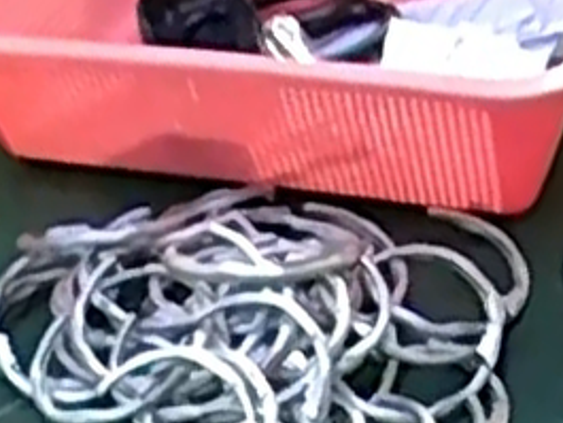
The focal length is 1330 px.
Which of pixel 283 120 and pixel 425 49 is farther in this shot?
pixel 425 49

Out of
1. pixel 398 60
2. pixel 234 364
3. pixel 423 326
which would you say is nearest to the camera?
pixel 234 364

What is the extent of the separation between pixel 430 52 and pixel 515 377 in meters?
0.170

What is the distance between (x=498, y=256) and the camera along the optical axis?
492 millimetres

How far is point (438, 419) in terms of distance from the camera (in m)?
0.419

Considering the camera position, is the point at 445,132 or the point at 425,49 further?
the point at 425,49

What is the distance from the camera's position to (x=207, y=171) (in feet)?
1.808

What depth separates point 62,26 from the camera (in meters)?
0.626

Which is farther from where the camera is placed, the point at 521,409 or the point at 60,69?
the point at 60,69

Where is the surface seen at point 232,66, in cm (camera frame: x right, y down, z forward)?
(-1.8, -5.3, 48.7)

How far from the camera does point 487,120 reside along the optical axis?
47.3 cm

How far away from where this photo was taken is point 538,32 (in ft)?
1.888

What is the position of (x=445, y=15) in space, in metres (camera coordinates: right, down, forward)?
(0.076, -0.091, 0.614)

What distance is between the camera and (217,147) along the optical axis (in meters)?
0.532

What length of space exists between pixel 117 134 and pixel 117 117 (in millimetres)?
12

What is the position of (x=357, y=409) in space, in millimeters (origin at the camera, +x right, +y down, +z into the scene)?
(25, 64, 431)

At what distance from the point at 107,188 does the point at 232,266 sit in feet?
0.469

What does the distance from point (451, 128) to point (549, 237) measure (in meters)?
0.063

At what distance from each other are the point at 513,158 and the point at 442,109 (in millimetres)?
36

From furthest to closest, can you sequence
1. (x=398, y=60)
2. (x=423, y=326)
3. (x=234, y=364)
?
1. (x=398, y=60)
2. (x=423, y=326)
3. (x=234, y=364)

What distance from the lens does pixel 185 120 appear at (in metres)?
0.519

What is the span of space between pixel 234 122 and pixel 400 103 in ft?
0.238

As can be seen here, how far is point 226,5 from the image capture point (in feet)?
1.983
